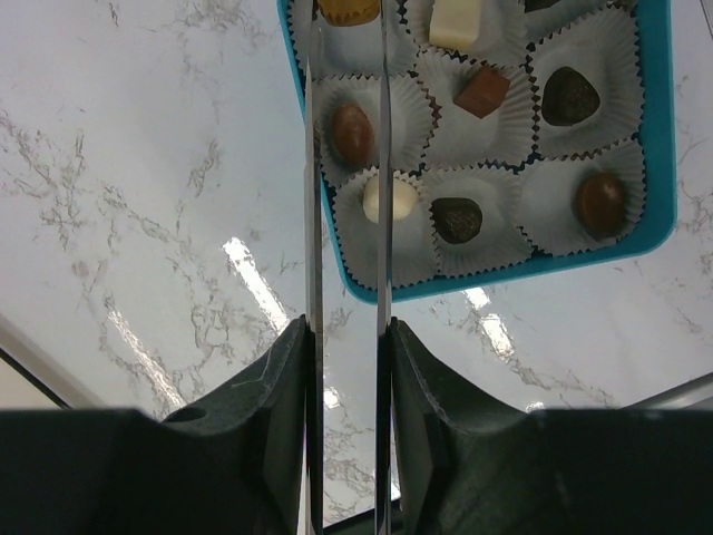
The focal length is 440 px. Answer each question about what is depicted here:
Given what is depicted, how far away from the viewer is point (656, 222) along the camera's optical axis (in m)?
0.241

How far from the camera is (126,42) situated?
27.4 centimetres

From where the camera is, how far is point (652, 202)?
247 millimetres

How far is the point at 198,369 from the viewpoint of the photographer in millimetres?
332

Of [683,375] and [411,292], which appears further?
[683,375]

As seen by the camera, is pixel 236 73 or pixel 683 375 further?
pixel 683 375

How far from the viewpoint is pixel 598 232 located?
10.56 inches

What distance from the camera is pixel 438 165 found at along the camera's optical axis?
259 mm

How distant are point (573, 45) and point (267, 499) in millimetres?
284

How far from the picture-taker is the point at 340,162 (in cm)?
26.6

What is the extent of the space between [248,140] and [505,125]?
0.532 feet

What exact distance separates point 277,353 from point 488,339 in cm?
23.6

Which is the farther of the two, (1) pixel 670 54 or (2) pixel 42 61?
(2) pixel 42 61

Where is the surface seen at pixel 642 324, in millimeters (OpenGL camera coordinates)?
(203, -40, -304)

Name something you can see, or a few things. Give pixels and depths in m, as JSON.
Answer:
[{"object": "teal cupped box", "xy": [657, 167], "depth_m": 0.235}]

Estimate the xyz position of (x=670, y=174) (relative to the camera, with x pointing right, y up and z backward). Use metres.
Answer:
(0.165, 0.049, -0.225)

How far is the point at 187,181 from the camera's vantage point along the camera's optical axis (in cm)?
29.5

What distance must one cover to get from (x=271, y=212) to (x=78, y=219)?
13.9 centimetres
